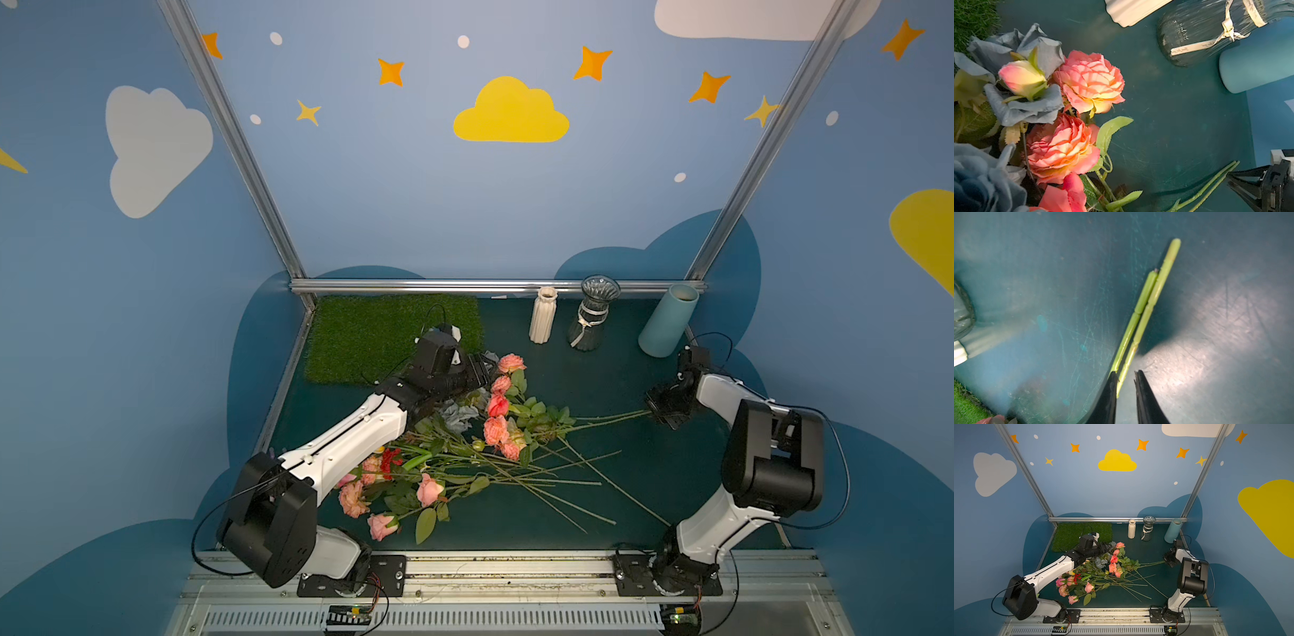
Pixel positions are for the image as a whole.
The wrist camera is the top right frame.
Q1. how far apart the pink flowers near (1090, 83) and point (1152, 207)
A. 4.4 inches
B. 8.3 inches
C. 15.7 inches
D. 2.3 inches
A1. B

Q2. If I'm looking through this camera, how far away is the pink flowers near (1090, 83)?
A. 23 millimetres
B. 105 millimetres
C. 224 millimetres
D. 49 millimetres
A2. C

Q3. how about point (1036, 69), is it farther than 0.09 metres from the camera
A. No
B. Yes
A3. B

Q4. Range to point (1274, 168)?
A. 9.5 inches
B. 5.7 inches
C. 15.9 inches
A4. C

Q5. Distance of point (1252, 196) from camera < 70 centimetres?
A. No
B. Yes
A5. B

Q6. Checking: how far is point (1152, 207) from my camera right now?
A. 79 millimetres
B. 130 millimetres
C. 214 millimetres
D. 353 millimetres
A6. D

